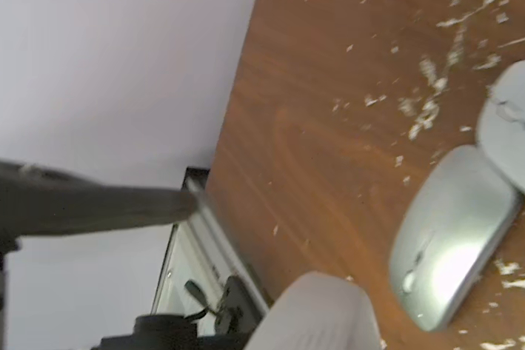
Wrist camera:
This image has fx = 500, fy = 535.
<question>To grasp the grey mouse at <462, 208>, what opening width is needed?</question>
<answer>about 5.4 centimetres</answer>
<question>What is the real-world size of the grey mouse at <462, 208> at its longest?</question>
<answer>about 9.9 centimetres</answer>
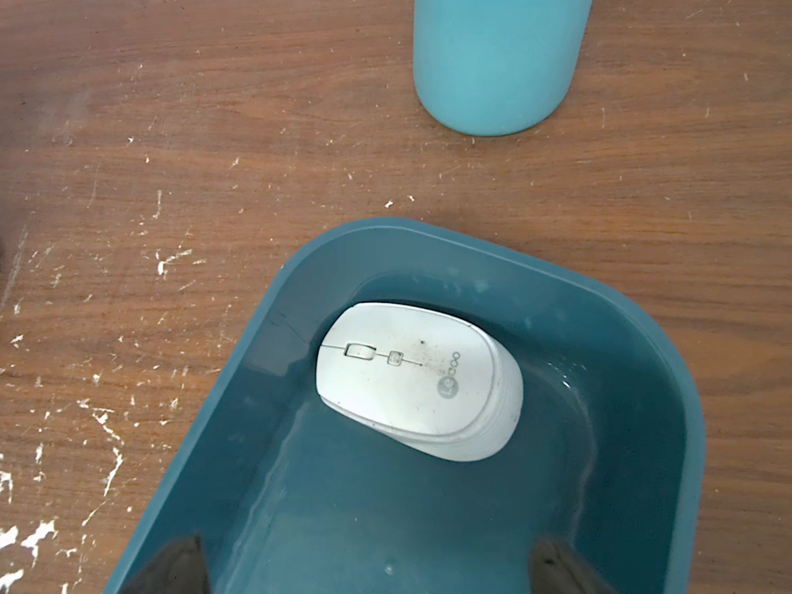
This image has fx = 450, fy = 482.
<question>To grasp the white mouse at <416, 374>, what opening width is needed?</question>
<answer>about 5.7 centimetres</answer>
<question>What is the real-world size of the white mouse at <416, 374> at its longest?</question>
<answer>about 9.6 centimetres</answer>
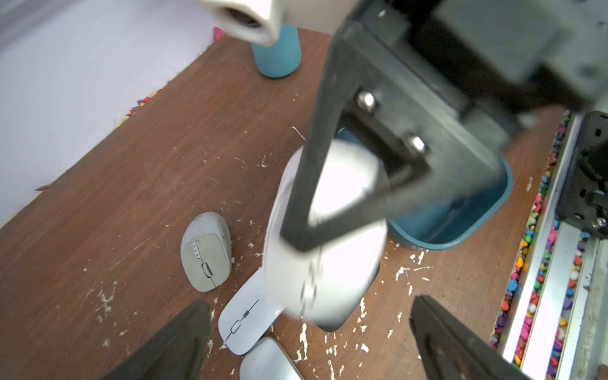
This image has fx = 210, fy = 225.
<question>To grasp the small white mouse at <205, 240>, what opening width is needed?</question>
<answer>about 6.6 centimetres</answer>
